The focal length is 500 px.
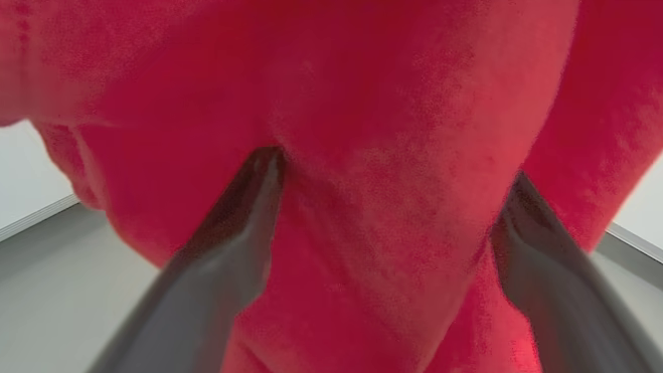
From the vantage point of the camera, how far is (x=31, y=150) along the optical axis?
57.9 cm

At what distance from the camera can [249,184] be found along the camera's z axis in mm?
95

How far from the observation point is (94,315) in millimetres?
627

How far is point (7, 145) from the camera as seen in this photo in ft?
1.830

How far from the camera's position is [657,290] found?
2.275 ft

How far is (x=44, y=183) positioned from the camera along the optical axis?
621 mm

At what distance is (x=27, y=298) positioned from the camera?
2.092ft

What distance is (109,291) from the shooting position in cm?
65.1

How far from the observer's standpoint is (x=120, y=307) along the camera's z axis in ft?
2.093
